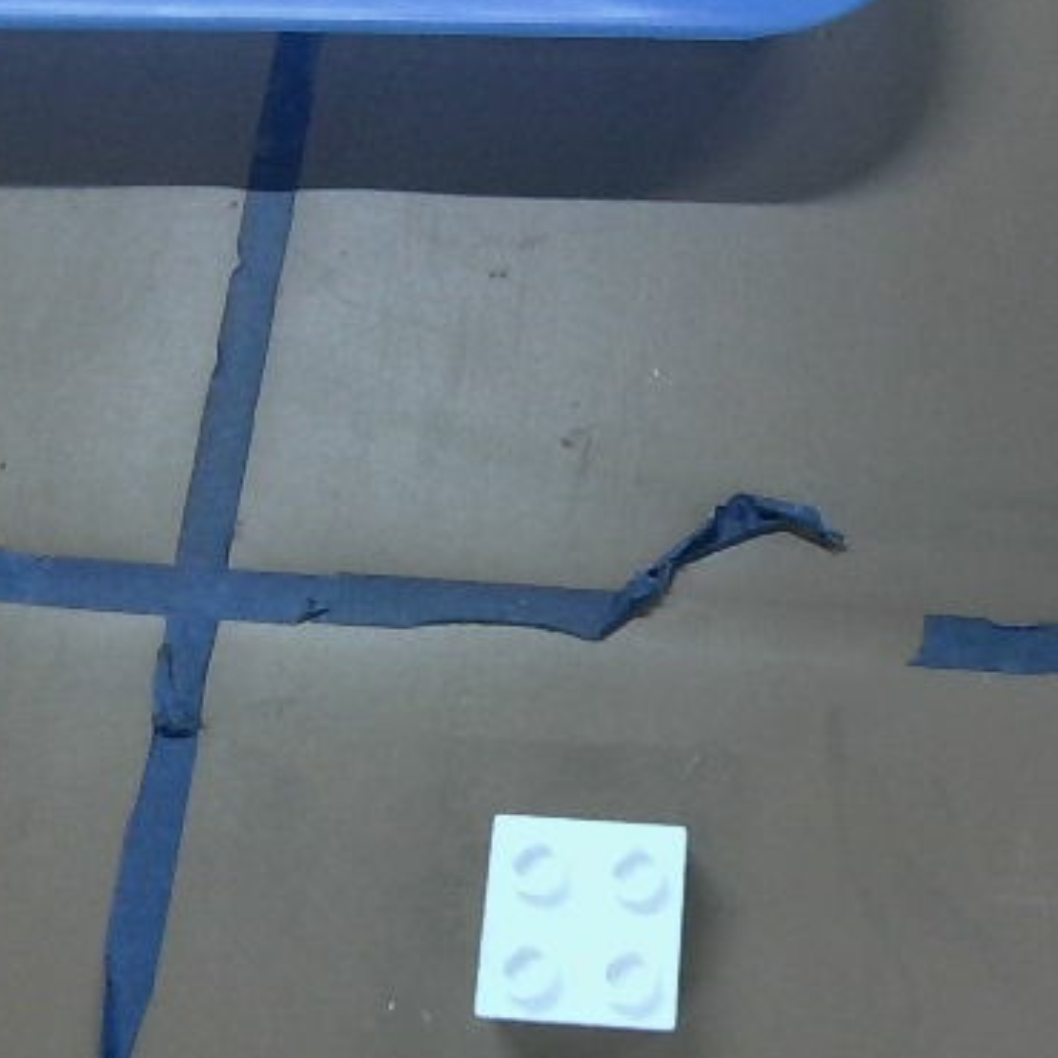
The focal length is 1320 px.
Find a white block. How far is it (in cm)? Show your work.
Pixel: (581, 893)
Endpoints: (575, 1022), (588, 822)
Size in pixels = √((588 − 575)² + (1022 − 822)²) = 200 px
Physical size ≈ 3.1 cm
Depth = focal length × physical size / size in pixels = 1320 × 3.1 / 200 = 20.5 cm
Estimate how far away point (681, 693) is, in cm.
24.3
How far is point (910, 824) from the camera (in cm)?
23.5
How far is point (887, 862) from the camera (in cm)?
23.4
